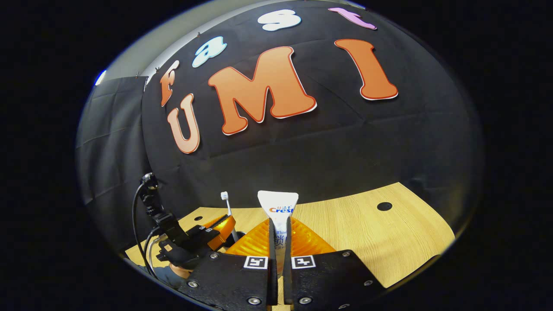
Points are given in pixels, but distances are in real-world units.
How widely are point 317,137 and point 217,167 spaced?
18.04 inches

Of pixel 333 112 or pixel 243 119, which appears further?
pixel 243 119

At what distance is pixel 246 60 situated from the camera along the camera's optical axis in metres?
0.38

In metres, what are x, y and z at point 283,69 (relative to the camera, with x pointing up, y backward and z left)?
(0.333, -0.356, -0.017)

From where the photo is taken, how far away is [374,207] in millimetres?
345

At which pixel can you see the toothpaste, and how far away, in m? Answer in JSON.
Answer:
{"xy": [278, 207], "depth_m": 0.149}

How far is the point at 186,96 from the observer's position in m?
0.51

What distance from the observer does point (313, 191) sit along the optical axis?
50.2 cm

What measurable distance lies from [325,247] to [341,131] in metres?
0.39

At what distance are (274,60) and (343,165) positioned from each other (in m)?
0.48

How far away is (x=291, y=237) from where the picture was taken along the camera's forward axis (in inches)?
3.94

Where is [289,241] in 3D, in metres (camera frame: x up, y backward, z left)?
(-0.075, -0.093, -0.009)

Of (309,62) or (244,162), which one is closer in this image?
(309,62)

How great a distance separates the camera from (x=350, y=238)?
264 millimetres

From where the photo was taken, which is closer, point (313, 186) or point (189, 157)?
point (313, 186)

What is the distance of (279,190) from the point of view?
21.32 inches

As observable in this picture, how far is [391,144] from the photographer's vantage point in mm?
350

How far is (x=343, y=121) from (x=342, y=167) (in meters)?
0.18
